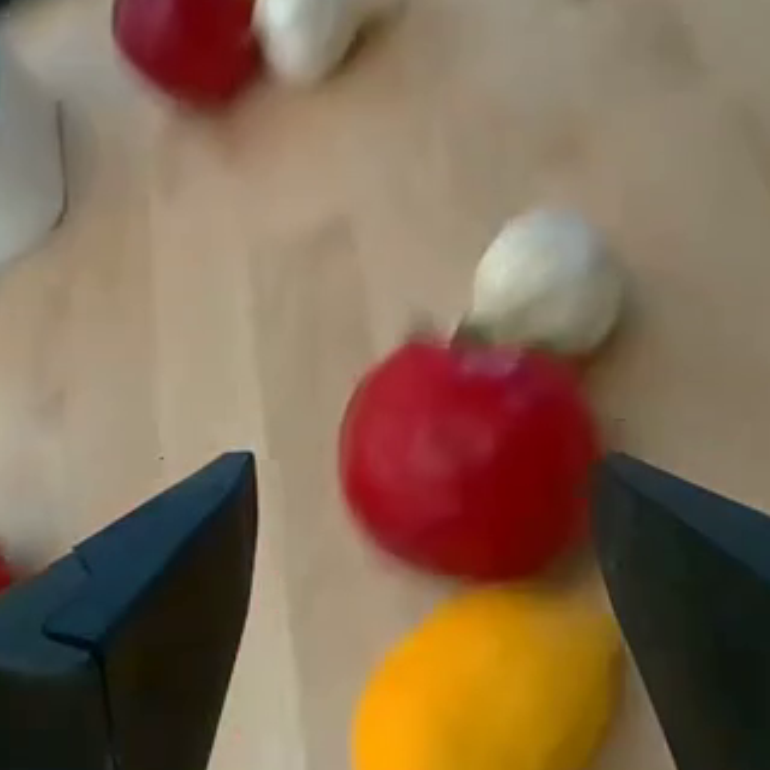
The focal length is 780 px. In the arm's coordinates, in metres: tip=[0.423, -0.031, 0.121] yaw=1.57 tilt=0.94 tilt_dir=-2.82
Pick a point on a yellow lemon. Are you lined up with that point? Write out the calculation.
Yellow lemon: at (492, 691)
Spot straight below the gripper: (562, 620)
Offset right in the picture ≈ -0.016 m
Offset up in the picture ≈ -0.015 m
Picture right, in the arm's axes = (cos(yaw), sin(yaw)) = (cos(1.57), sin(1.57)) = (0.001, 1.000)
Picture up, in the arm's axes = (-sin(yaw), cos(yaw)) = (-1.000, 0.001)
Move = offset right × picture right + offset up × picture up = -0.016 × (0.001, 1.000) + (-0.015) × (-1.000, 0.001) = (0.015, -0.016) m
New position = tip + move = (0.423, -0.031) + (0.015, -0.016) = (0.438, -0.047) m
Distance to move = √(0.015² + (-0.016)²) = 0.022 m
Lined up (within 0.02 m)? 0.022 ≥ 0.02, so no
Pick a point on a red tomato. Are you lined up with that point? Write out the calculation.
Red tomato: at (470, 427)
Spot straight below the gripper: (562, 620)
Offset right in the picture ≈ -0.011 m
Offset up in the picture ≈ 0.041 m
Picture right, in the arm's axes = (cos(yaw), sin(yaw)) = (cos(1.57), sin(1.57)) = (0.001, 1.000)
Picture up, in the arm's axes = (-sin(yaw), cos(yaw)) = (-1.000, 0.001)
Move = offset right × picture right + offset up × picture up = -0.011 × (0.001, 1.000) + 0.041 × (-1.000, 0.001) = (-0.041, -0.011) m
New position = tip + move = (0.423, -0.031) + (-0.041, -0.011) = (0.382, -0.042) m
Distance to move = √((-0.041)² + (-0.011)²) = 0.042 m
Lined up (within 0.02 m)? 0.042 ≥ 0.02, so no
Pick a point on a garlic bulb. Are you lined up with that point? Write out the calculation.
Garlic bulb: at (545, 277)
Spot straight below the gripper: (562, 620)
Offset right in the picture ≈ 0.008 m (measured parallel to the ground, though from here the point appears left of the landing spot)
Offset up in the picture ≈ 0.090 m
Picture right, in the arm's axes = (cos(yaw), sin(yaw)) = (cos(1.57), sin(1.57)) = (0.001, 1.000)
Picture up, in the arm's axes = (-sin(yaw), cos(yaw)) = (-1.000, 0.001)
Move = offset right × picture right + offset up × picture up = 0.008 × (0.001, 1.000) + 0.090 × (-1.000, 0.001) = (-0.090, 0.008) m
New position = tip + move = (0.423, -0.031) + (-0.090, 0.008) = (0.333, -0.023) m
Distance to move = √((-0.090)² + 0.008²) = 0.090 m
Lined up (within 0.02 m)? 0.090 ≥ 0.02, so no
